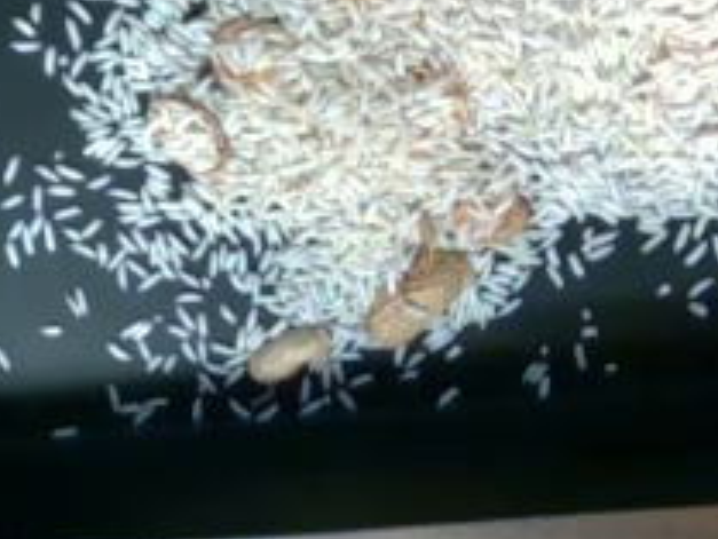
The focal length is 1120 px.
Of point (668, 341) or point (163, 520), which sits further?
point (668, 341)

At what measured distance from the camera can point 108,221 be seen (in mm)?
258

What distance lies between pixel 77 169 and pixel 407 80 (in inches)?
2.99

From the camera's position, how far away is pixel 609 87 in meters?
0.259

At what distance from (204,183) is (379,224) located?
0.135 ft

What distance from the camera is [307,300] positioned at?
0.267 metres

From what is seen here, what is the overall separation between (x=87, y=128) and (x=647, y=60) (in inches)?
4.78

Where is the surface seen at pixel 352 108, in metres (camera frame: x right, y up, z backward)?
(-0.003, 0.035, -0.254)

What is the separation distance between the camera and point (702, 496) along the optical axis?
0.257 metres

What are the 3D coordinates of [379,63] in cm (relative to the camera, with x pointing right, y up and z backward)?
(0.3, 4.4, -25.2)

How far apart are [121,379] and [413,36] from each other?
0.343ft

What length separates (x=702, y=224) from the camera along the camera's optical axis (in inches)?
10.70

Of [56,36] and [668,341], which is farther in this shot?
[668,341]

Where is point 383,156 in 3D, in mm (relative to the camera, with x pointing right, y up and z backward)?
(4, 25, -258)

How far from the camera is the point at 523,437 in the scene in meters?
0.276

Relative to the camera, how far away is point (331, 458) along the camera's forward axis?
0.272 m

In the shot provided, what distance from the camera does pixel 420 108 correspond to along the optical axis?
0.256 metres

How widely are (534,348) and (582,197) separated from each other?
37mm

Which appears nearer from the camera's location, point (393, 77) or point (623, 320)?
point (393, 77)

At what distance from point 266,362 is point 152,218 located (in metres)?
0.045

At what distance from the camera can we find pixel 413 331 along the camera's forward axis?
0.272 meters
